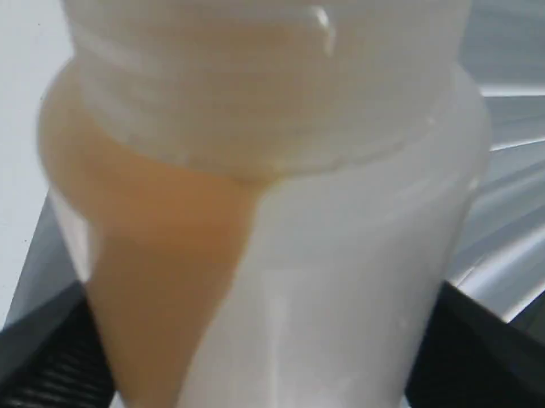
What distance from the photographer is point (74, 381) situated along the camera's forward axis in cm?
8.8

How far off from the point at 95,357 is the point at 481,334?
0.07m

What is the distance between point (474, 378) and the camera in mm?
82

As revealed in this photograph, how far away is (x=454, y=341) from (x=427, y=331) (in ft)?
0.04

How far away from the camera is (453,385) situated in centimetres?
9.1

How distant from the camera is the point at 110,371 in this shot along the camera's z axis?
0.11 metres

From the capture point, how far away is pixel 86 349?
93 mm

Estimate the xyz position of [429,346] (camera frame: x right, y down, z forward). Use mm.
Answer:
(30, 28, 101)

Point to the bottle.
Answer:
[292,226]

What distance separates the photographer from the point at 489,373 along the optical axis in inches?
3.04

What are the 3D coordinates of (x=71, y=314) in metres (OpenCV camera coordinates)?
(-0.035, 0.019, 0.089)

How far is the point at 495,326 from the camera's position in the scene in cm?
8.9

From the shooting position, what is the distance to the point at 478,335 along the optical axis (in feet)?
0.28
